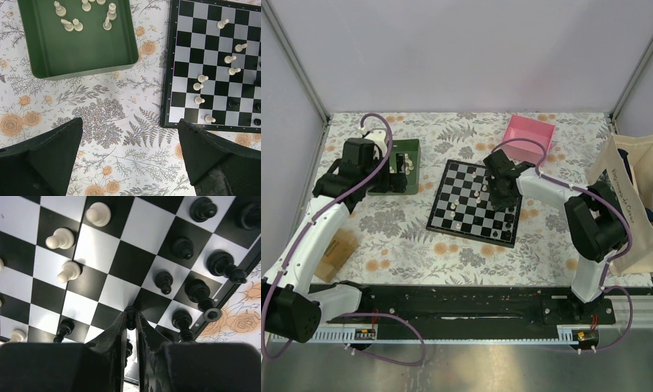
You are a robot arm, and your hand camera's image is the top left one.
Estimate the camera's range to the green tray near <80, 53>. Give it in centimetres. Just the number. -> 33.2
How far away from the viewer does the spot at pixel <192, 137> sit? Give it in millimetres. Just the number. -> 113
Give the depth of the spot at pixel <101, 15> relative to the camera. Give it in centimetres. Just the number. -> 33.5
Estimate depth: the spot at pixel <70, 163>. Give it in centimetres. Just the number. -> 12.0
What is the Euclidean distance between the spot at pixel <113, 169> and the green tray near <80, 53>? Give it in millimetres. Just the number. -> 254
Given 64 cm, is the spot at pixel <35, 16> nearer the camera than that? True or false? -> true
